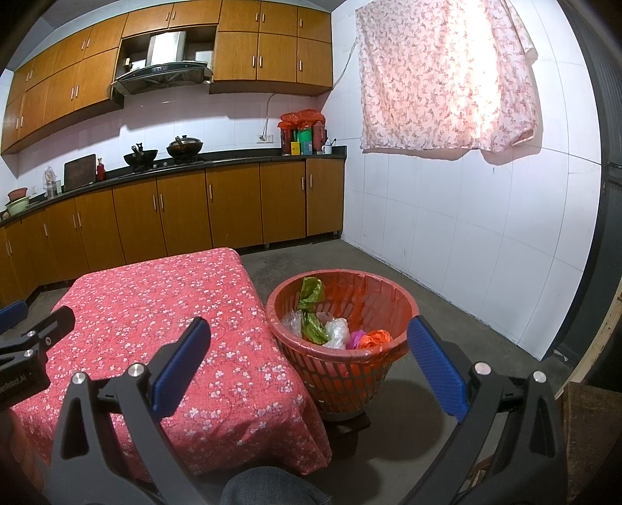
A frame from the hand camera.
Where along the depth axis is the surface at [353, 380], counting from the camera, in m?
around 0.35 metres
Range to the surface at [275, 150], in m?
around 2.25 metres
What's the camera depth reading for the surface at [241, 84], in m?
around 1.64 metres
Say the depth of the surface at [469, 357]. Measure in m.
around 0.82 metres
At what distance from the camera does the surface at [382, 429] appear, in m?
around 0.59 metres
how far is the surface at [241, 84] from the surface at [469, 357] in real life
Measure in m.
around 2.50 metres
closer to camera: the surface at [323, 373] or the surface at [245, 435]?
the surface at [245, 435]
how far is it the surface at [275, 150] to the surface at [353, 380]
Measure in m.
around 2.31 metres
